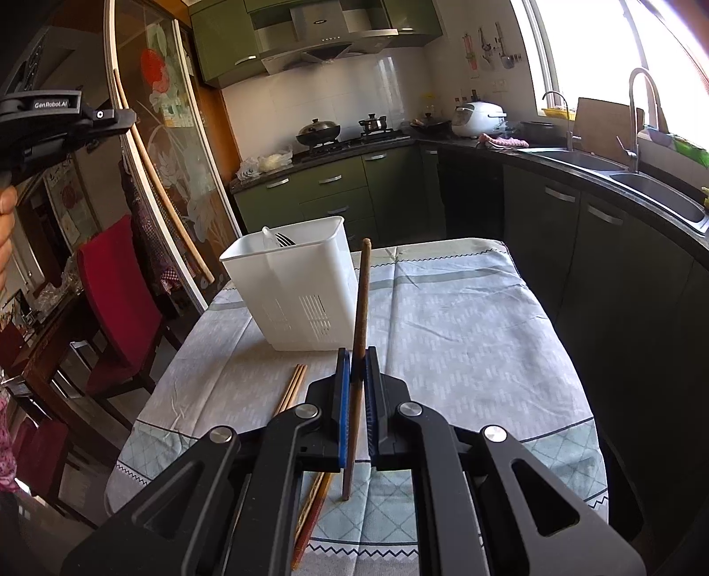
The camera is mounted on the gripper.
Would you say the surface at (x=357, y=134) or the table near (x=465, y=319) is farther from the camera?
surface at (x=357, y=134)
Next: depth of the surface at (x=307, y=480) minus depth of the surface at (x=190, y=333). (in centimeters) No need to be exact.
-25
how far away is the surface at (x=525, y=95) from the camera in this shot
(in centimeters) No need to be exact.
101
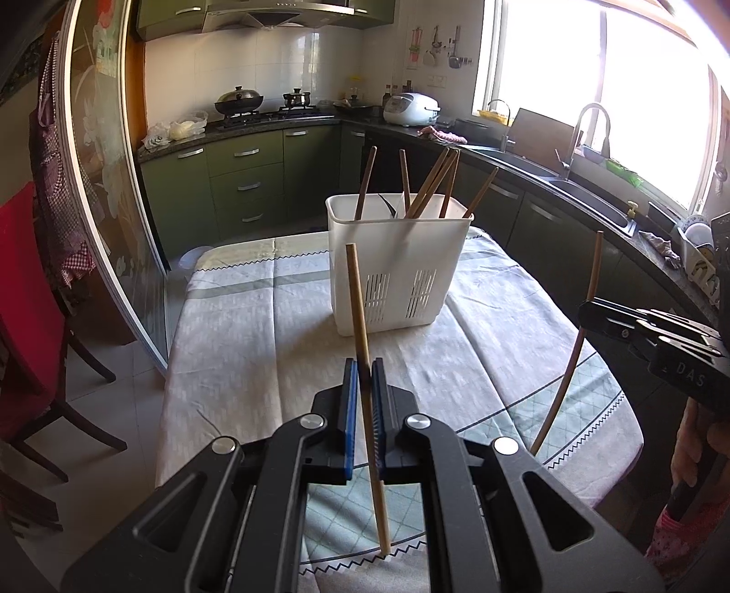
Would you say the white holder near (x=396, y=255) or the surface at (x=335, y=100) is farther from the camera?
surface at (x=335, y=100)
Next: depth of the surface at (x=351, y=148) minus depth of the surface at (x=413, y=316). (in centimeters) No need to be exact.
124
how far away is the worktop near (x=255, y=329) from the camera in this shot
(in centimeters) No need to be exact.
34
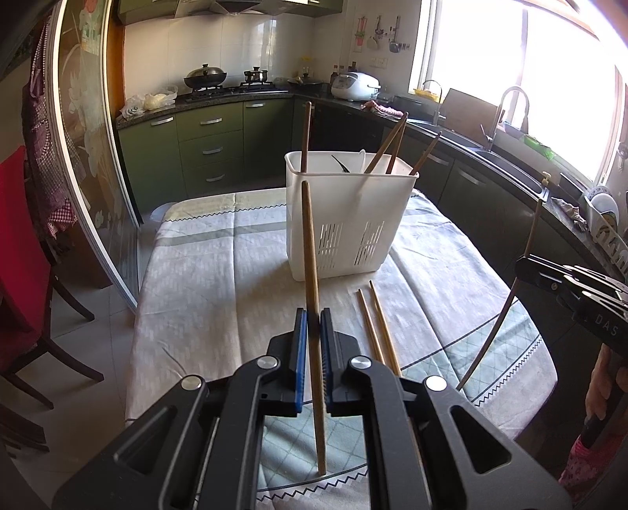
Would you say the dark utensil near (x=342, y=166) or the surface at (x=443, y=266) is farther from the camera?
surface at (x=443, y=266)
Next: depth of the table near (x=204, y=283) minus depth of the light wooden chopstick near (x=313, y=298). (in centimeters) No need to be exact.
17
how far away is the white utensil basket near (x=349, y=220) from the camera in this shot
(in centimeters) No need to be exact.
26
